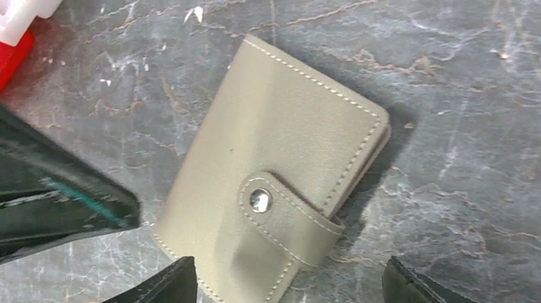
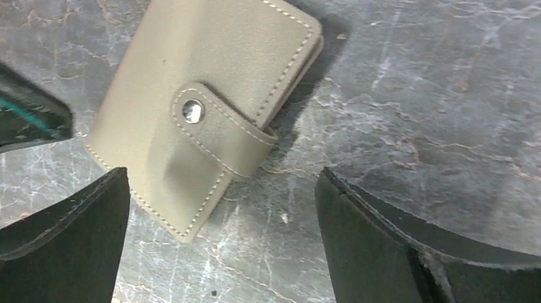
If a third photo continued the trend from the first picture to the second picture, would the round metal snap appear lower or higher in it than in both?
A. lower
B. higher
B.
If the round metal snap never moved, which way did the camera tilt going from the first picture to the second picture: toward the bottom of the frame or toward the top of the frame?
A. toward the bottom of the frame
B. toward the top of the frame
A.
